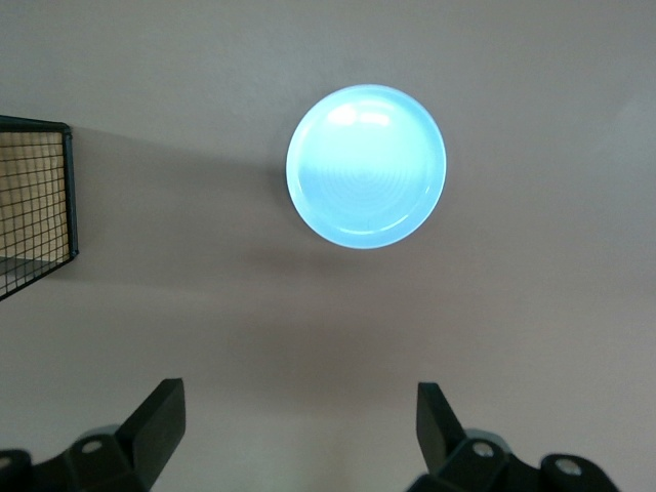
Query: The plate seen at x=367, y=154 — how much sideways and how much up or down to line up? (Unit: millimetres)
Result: 57 millimetres to the right and 133 millimetres up
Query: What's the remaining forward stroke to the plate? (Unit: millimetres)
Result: 320 millimetres
